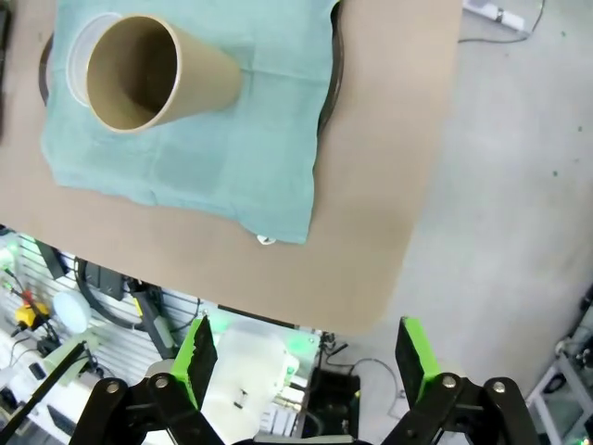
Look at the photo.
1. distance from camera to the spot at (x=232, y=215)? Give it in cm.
39.1 centimeters
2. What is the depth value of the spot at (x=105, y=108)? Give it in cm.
21.4 centimeters
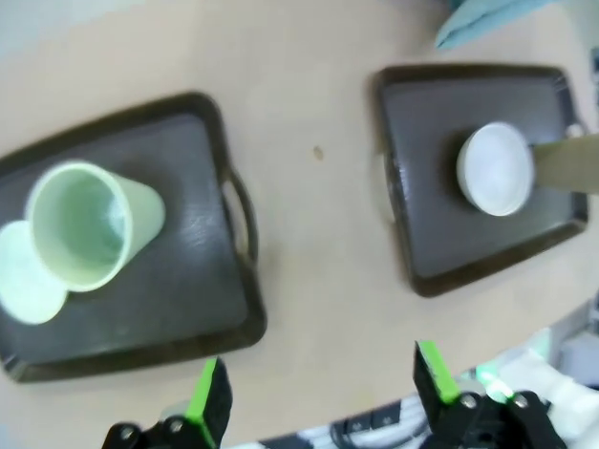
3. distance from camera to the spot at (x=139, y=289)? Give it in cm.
35.9 centimeters
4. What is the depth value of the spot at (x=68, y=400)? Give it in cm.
34.0 centimeters
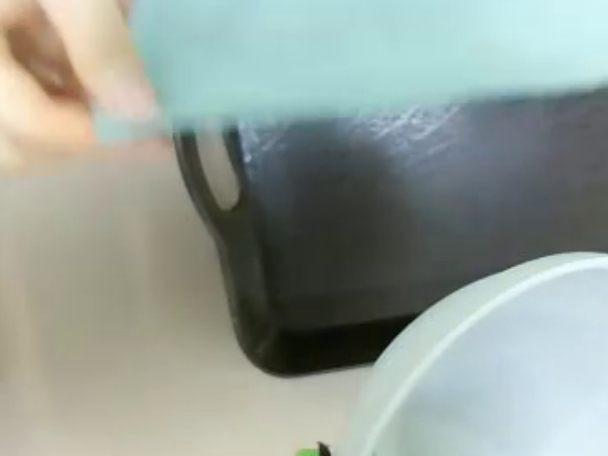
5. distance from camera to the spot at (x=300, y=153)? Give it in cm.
37.0 centimeters
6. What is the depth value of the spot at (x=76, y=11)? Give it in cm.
19.5 centimeters
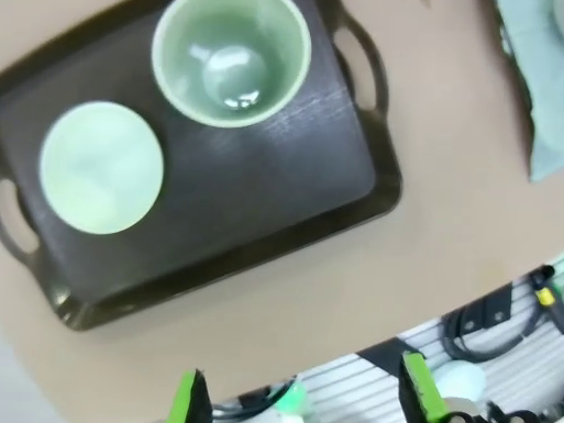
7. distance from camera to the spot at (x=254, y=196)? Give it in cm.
39.9 centimeters
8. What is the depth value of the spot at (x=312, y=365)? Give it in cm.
46.7 centimeters
